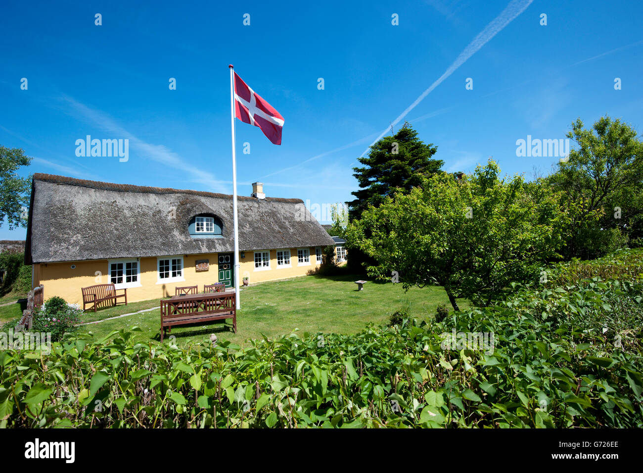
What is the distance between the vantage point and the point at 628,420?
4.94ft

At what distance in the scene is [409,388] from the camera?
1.94 meters

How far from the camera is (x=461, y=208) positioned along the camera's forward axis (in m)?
7.43

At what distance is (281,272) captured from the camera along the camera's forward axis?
2372cm

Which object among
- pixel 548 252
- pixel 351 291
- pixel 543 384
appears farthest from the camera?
pixel 351 291

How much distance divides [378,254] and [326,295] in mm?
7616

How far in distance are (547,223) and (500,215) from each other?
1896 mm

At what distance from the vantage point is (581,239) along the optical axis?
13.6 metres

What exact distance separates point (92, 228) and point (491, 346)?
1879 centimetres

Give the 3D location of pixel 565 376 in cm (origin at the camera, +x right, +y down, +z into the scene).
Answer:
(142, 82, 167)

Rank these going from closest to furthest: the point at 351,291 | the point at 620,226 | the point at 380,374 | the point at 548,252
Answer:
the point at 380,374 < the point at 548,252 < the point at 351,291 < the point at 620,226

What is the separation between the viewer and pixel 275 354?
2.44m

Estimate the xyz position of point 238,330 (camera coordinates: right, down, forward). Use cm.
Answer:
(-286, 322, 978)

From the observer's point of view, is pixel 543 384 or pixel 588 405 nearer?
pixel 588 405

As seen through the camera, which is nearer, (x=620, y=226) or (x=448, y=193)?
(x=448, y=193)

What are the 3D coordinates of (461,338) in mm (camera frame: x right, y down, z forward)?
(1186, 861, 2424)

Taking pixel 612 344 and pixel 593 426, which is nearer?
pixel 593 426

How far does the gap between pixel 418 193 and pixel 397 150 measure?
1558 cm

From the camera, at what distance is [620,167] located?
18.6m

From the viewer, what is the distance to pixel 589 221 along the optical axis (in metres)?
12.0

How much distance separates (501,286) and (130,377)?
7817 millimetres

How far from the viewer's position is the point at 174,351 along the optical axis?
2307 millimetres

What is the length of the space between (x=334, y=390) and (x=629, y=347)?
2439mm
